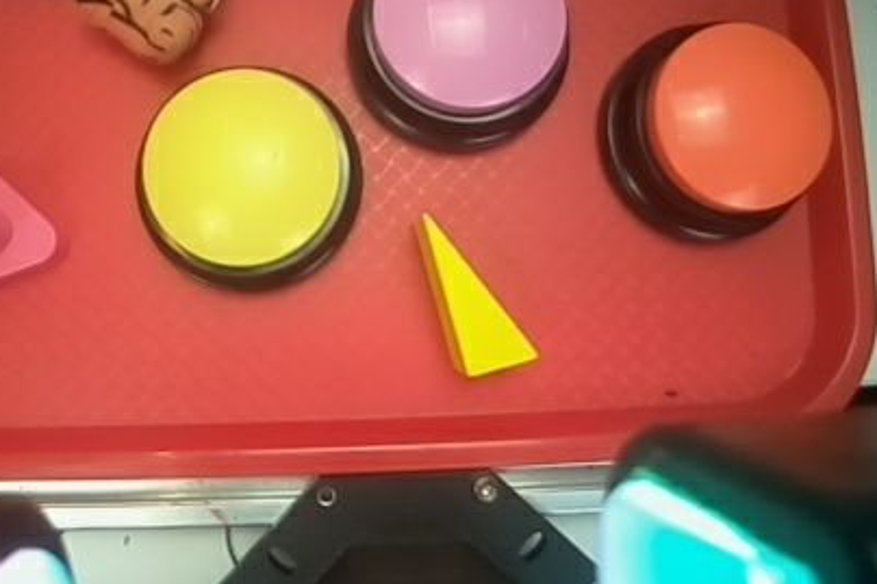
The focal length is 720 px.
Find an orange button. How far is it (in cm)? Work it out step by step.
Pixel: (739, 98)
Edge pixels: (741, 24), (741, 211)
Apparent size = 211 - 24 = 187 px
Real size ≈ 7.1 cm
Distance = focal length · real size / apparent size = 720 · 7.1 / 187 = 27.3 cm
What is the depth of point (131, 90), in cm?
28.7
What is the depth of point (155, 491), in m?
0.28
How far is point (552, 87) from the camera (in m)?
0.28
